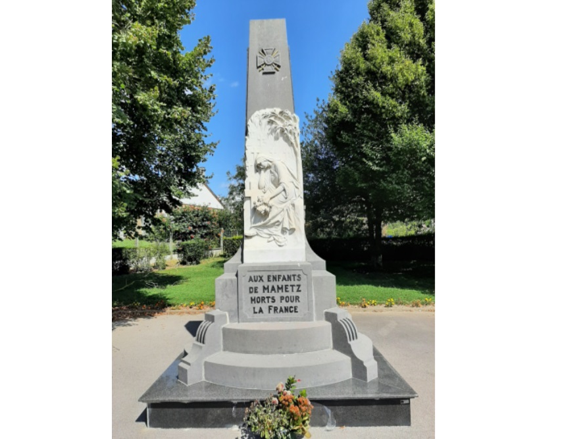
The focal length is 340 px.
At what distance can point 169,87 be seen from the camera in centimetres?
995

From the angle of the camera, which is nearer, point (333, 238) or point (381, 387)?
point (381, 387)

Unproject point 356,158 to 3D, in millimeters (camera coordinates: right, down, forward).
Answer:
(2735, -2629, 14672)

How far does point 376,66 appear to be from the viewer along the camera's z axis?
13360mm

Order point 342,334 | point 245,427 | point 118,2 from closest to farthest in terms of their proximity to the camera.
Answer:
point 245,427 < point 342,334 < point 118,2

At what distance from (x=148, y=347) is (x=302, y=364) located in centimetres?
427

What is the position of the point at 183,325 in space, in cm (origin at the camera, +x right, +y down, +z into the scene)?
(-282, 275, 872)

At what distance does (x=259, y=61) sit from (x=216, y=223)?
19633 mm

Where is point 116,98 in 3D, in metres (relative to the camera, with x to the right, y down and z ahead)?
(-3.82, -2.62, 7.23)

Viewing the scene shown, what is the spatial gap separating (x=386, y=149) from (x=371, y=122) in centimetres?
128

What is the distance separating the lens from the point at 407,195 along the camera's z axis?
1232 centimetres

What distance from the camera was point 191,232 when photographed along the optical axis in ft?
73.3

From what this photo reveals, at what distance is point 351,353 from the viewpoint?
445 centimetres

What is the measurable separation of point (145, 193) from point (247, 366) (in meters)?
7.79

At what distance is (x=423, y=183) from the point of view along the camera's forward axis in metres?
12.2

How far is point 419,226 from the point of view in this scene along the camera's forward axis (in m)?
19.1

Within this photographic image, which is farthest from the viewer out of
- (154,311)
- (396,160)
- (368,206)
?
(368,206)

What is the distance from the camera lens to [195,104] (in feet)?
38.0

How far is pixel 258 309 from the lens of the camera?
16.3 feet

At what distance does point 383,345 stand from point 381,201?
362 inches

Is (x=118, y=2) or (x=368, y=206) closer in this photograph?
(x=118, y=2)

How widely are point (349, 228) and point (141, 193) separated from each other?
1131 cm

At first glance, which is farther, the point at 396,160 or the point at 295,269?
the point at 396,160
